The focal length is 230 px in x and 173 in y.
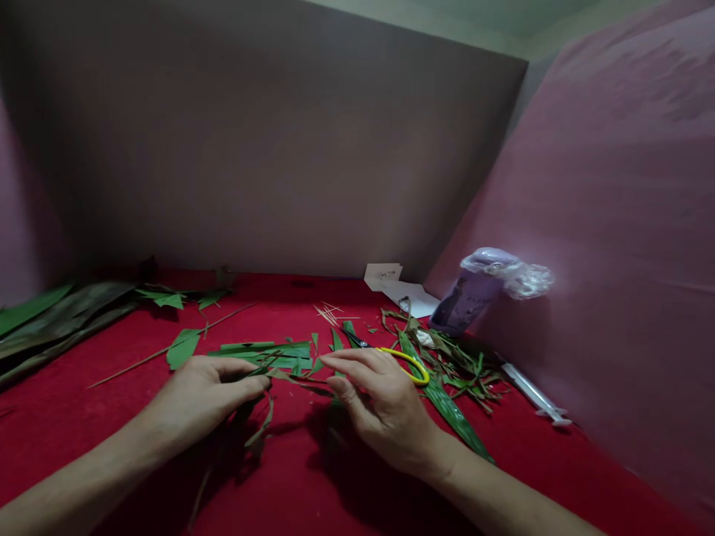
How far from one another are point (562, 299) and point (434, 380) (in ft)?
0.787

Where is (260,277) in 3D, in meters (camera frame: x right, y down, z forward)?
(-0.239, 0.031, 0.543)

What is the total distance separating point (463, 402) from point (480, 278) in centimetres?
23.8

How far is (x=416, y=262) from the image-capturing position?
687 millimetres

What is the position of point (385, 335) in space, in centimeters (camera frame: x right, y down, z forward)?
(4.8, 16.7, 44.4)

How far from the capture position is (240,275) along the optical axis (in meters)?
0.522

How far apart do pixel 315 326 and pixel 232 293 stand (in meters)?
0.198

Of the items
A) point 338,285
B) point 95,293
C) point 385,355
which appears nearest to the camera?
point 385,355

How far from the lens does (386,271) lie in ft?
2.230

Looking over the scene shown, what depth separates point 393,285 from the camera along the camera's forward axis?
65.4 cm

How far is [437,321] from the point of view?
1.587 ft

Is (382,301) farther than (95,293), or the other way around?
(382,301)

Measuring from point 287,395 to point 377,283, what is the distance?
1.397ft

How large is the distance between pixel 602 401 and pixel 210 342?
534 millimetres

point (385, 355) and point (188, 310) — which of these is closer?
point (385, 355)

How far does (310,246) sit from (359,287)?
8.05 inches

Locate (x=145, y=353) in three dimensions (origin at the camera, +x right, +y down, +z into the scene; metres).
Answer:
(-0.291, 0.157, 0.277)

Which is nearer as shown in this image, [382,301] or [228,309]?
[228,309]

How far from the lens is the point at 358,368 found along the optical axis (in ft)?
0.742

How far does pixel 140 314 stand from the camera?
34.7 cm

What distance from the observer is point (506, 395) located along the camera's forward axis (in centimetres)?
37.5

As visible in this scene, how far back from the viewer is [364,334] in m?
0.434

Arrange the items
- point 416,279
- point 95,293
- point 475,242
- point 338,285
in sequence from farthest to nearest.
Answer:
1. point 416,279
2. point 338,285
3. point 475,242
4. point 95,293
